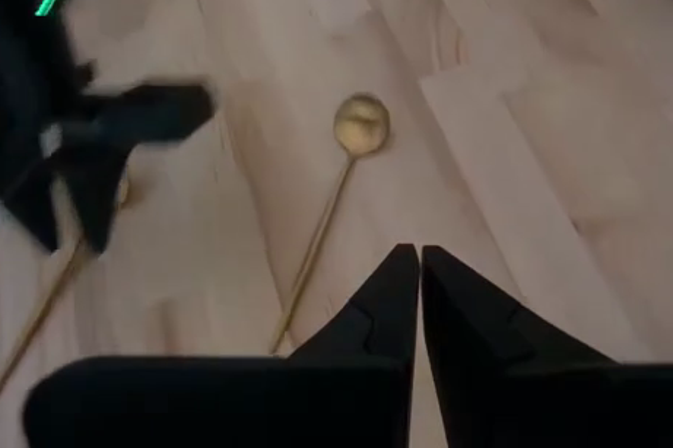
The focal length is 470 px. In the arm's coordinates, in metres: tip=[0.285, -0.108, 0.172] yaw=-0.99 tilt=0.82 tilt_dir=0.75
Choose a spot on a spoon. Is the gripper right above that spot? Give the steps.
Spoon: at (364, 118)
Going straight down, the gripper lands at: (456, 362)
Error right in the picture ≈ -0.049 m
Error up in the picture ≈ 0.151 m
Picture right, in the arm's axes = (cos(yaw), sin(yaw)) = (cos(-0.99), sin(-0.99)) = (0.549, -0.836)
Picture up, in the arm's axes = (-sin(yaw), cos(yaw)) = (0.836, 0.549)
Move = error right × picture right + error up × picture up = -0.049 × (0.549, -0.836) + 0.151 × (0.836, 0.549) = (0.099, 0.124) m
Target = tip + move = (0.285, -0.108) + (0.099, 0.124) = (0.384, 0.016) m
Length of the move = √(0.099² + 0.124²) = 0.159 m
Lined up (within 0.02 m)? 0.159 ≥ 0.02, so no
